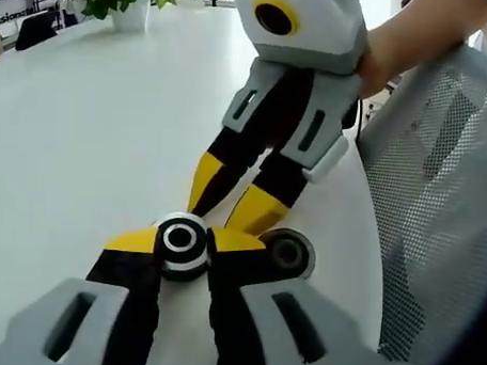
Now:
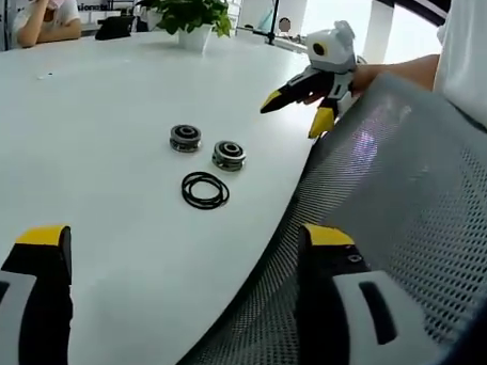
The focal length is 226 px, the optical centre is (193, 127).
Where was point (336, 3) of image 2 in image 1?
out of view
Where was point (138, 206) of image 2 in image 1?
out of view
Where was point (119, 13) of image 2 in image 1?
[44, 12]
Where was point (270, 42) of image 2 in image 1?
[214, 3]
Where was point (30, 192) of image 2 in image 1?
out of view
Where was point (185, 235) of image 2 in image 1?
out of view
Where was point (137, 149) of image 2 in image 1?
hidden
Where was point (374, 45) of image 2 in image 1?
out of view
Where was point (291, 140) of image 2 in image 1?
hidden
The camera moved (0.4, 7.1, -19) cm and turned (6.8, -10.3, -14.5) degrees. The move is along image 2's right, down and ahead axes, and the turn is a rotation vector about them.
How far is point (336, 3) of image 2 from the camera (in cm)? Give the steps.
Match in image 1: out of view, so can't triangulate
Depth by eye: about 405.7 cm
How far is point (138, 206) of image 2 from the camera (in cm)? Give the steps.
Match in image 1: out of view, so can't triangulate
Depth by eye: about 20.9 cm
